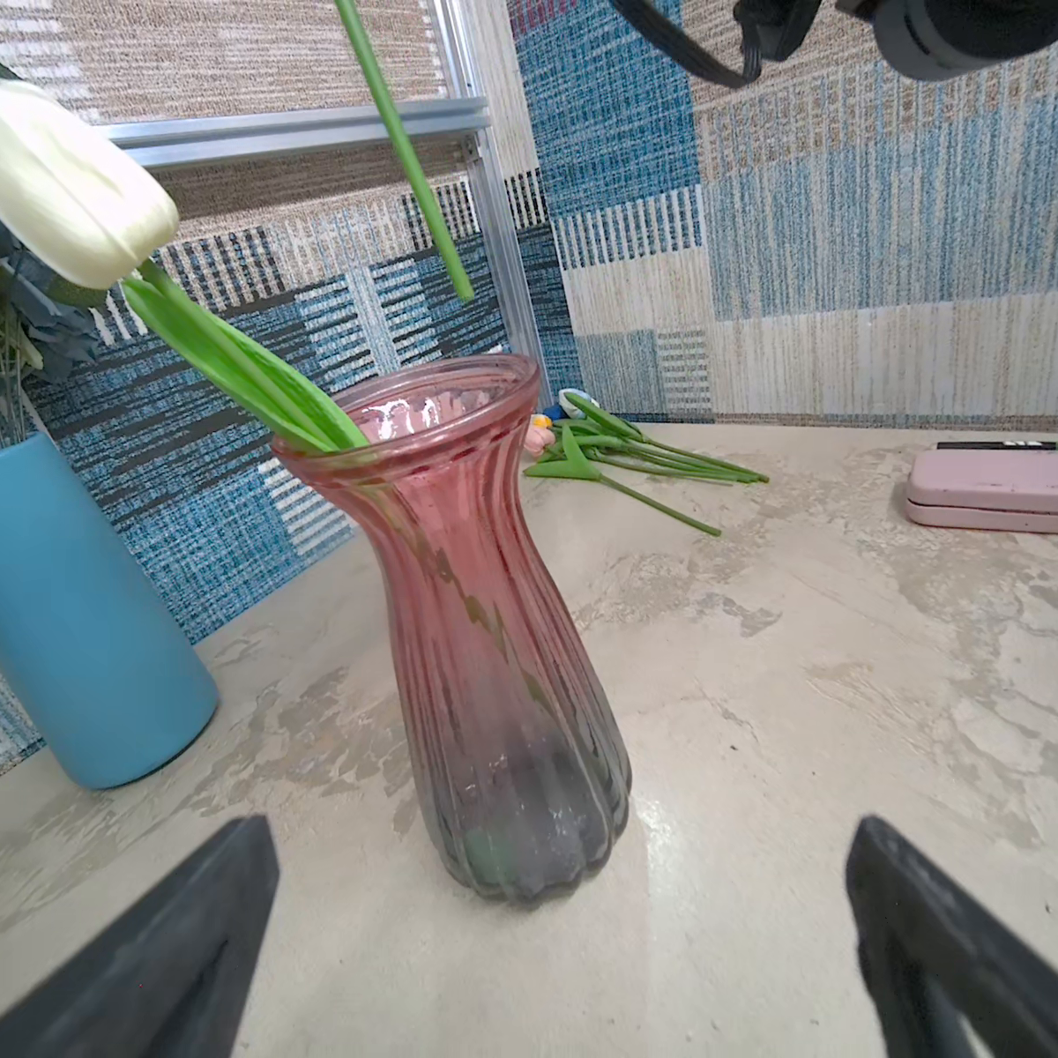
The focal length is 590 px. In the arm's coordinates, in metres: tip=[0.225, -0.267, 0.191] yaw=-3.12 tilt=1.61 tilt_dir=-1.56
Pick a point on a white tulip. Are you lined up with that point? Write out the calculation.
White tulip: pixel (61, 183)
Where the gripper would land if lowered straight down: below the picture
Offset right in the picture ≈ -0.095 m
Offset up in the picture ≈ 0.100 m
Picture right, in the arm's axes = (cos(yaw), sin(yaw)) = (cos(-3.12), sin(-3.12)) = (-1.000, -0.022)
Picture up, in the arm's axes = (-sin(yaw), cos(yaw)) = (0.022, -1.000)
Move = offset right × picture right + offset up × picture up = -0.095 × (-1.000, -0.022) + 0.100 × (0.022, -1.000) = (0.097, -0.098) m
Goal = tip + move = (0.225, -0.267) + (0.097, -0.098) = (0.322, -0.365) m
Distance to move = √(0.097² + (-0.098)²) = 0.138 m
Lined up (within 0.02 m)? 0.138 ≥ 0.02, so no
